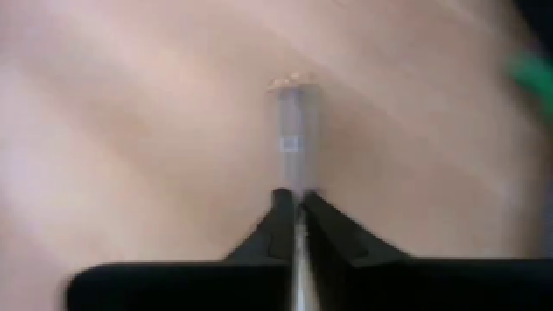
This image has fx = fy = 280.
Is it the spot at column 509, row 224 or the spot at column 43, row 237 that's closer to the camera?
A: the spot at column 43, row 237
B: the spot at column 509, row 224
B
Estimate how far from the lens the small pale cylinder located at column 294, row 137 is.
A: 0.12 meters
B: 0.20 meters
A
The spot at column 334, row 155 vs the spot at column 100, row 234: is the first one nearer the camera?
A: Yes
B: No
A
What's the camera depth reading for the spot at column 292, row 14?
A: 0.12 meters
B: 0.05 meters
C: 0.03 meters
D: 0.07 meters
A
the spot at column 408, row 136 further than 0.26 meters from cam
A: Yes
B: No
B
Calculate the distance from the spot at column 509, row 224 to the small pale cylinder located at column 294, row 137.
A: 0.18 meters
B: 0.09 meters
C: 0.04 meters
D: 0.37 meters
B
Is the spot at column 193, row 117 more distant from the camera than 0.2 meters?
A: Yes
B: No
B
